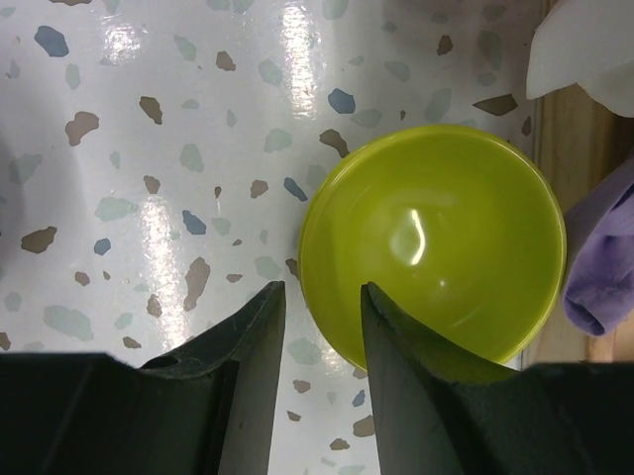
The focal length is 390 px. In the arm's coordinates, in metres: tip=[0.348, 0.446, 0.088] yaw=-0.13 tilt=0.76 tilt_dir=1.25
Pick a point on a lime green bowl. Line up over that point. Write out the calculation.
Lime green bowl: at (439, 213)
Spot straight below the gripper: (313, 277)
Gap right in the picture ≈ 0.066 m
Gap up in the picture ≈ 0.027 m
Picture right, in the arm's axes = (cos(yaw), sin(yaw)) = (cos(-0.13), sin(-0.13)) = (0.992, -0.130)
Picture up, in the arm's axes = (-sin(yaw), cos(yaw)) = (0.130, 0.992)
Move = gap right × picture right + gap up × picture up = 0.066 × (0.992, -0.130) + 0.027 × (0.130, 0.992) = (0.069, 0.018) m
Goal = tip + move = (0.348, 0.446) + (0.069, 0.018) = (0.417, 0.464) m
Length of the move = √(0.069² + 0.018²) = 0.071 m
Lined up already (within 0.02 m)? 0.071 ≥ 0.02, so no
